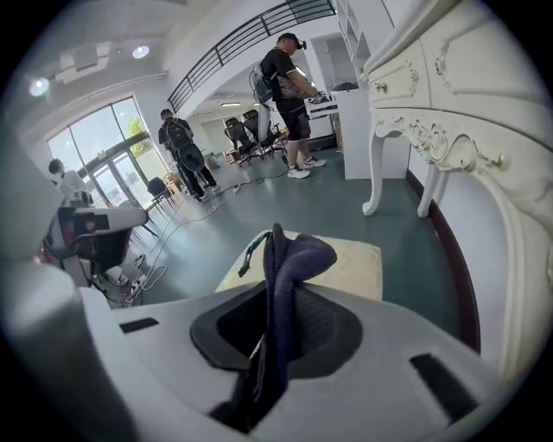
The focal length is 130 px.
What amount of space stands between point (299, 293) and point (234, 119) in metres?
3.297

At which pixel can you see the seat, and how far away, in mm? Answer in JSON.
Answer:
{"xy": [350, 263], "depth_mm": 167}

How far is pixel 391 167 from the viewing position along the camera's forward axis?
0.890 meters

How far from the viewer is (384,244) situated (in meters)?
0.567

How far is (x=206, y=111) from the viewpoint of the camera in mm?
4240

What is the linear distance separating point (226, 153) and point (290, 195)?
5.906 m

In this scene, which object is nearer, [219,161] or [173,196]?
[173,196]

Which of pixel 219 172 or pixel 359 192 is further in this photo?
pixel 219 172

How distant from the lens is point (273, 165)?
2.287 meters

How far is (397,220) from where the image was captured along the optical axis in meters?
0.634

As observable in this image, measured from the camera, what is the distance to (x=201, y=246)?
1029mm

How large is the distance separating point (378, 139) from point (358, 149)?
23.12 inches

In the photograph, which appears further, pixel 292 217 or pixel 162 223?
pixel 162 223

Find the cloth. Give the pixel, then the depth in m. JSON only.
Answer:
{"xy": [289, 260], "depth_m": 0.099}

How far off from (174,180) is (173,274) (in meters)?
4.293

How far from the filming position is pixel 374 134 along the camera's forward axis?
1.436 feet

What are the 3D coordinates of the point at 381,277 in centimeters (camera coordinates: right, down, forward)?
(14.3, 8.6, 14.2)

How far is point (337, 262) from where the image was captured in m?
0.175

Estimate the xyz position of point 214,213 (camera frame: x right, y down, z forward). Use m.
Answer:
(-0.753, -0.022, 1.455)
